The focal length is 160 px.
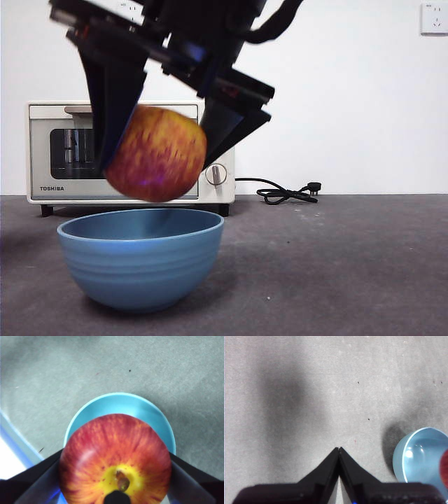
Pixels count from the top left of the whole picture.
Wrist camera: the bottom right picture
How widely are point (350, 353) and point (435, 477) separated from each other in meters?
0.28

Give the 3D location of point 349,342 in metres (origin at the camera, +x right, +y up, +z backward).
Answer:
(0.021, 0.152, -0.310)

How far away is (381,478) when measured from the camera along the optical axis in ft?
0.93

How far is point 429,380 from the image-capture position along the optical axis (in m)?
0.36

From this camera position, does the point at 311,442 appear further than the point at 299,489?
Yes

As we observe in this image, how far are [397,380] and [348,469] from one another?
0.29 m

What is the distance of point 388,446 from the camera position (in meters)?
0.30

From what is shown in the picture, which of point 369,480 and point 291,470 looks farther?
point 291,470

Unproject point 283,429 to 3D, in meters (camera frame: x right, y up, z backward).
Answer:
(-0.085, -0.014, -0.244)

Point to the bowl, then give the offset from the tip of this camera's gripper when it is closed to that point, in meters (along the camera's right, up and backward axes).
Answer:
[420, 455], offset (0.158, -0.039, -0.189)

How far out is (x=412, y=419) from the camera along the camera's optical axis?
0.33 metres

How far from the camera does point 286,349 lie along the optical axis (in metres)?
0.27

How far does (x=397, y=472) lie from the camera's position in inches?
10.10

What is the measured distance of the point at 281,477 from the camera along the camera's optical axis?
23.2cm

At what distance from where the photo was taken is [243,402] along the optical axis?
0.23 m

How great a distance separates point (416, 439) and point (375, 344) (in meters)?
0.21

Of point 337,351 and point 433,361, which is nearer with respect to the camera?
point 337,351

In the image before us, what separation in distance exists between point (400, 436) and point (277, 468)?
8.93 inches
